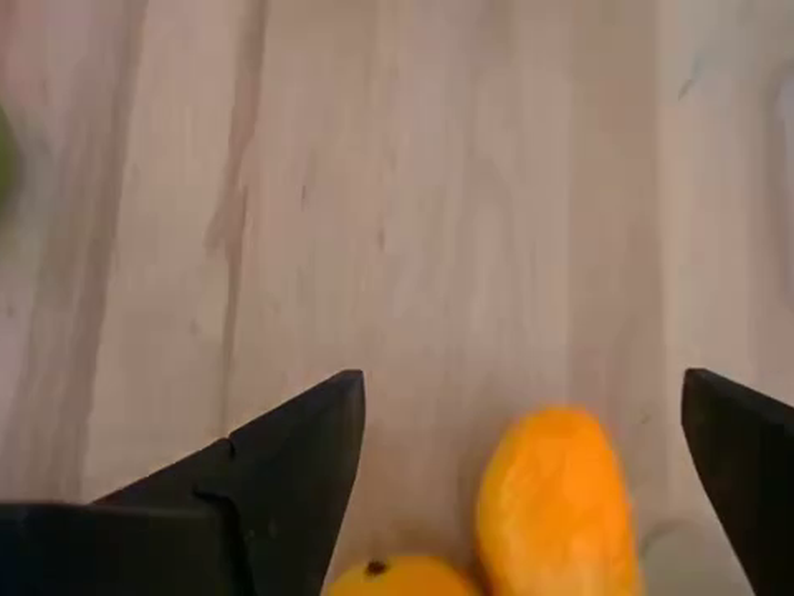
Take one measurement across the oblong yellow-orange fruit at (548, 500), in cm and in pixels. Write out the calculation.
Real size: about 5.4 cm
Endpoints: (477, 500), (629, 500)
Apparent size = 629 - 477 = 152 px
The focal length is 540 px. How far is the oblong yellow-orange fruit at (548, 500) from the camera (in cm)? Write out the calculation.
Distance from the camera = focal length * real size / apparent size = 540 * 5.4 / 152 = 19.2 cm
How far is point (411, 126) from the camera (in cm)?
23.7
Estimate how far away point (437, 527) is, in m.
0.21
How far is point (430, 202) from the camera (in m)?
0.23
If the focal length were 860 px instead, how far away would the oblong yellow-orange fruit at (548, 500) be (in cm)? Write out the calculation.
Distance from the camera = focal length * real size / apparent size = 860 * 5.4 / 152 = 30.6 cm
